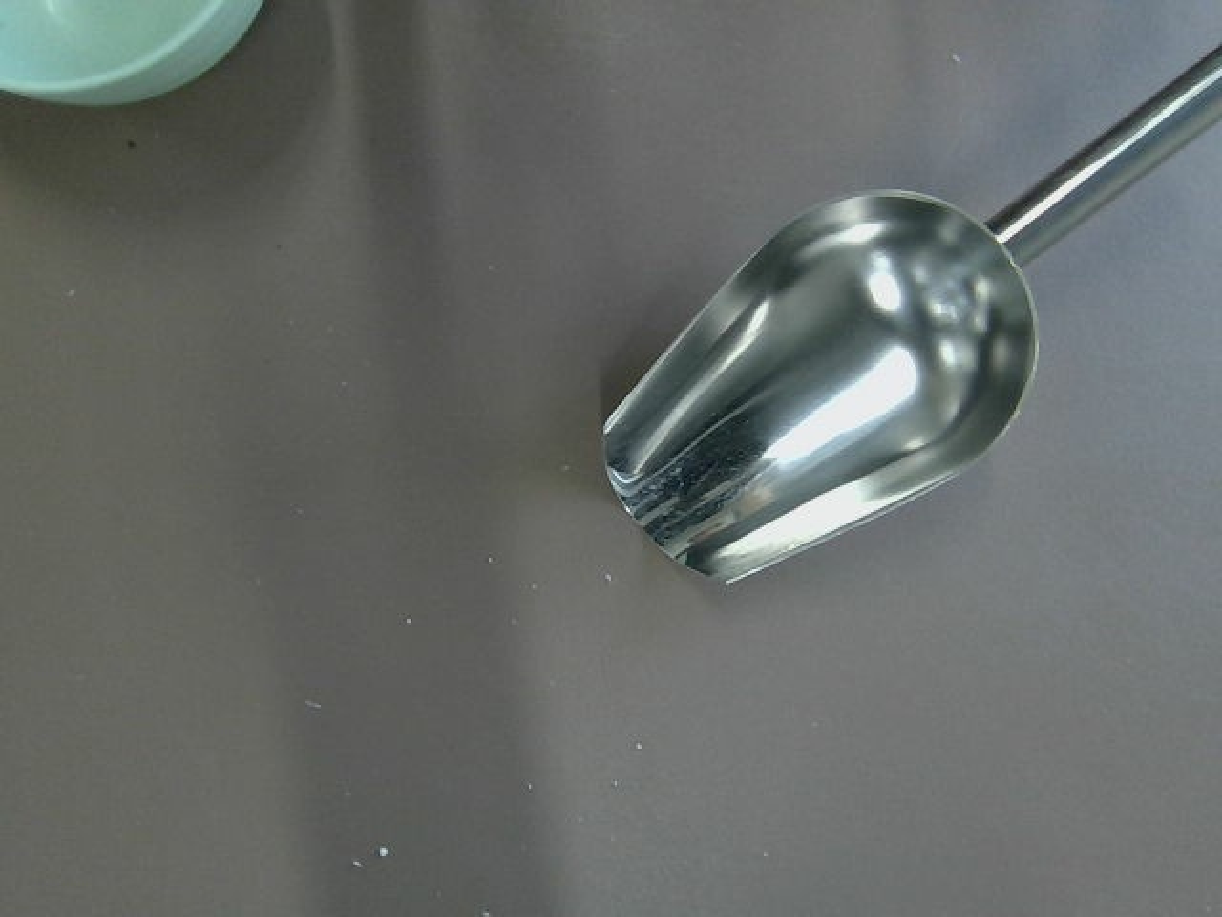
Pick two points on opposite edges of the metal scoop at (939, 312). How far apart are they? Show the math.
Physical span ≈ 8.7 cm
Endpoints: (879, 191), (1000, 434)
Span in the image = √((1000 - 879)² + (434 - 191)²) = 271 px
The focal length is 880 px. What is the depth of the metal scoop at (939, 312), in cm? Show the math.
Depth = focal length × physical span / span in the image = 880 × 8.7 / 271 = 28.3 cm
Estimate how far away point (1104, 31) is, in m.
0.32
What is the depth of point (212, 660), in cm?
32.6
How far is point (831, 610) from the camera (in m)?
0.32
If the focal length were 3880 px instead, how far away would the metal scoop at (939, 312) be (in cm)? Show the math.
Depth = focal length × physical span / span in the image = 3880 × 8.7 / 271 = 124.6 cm
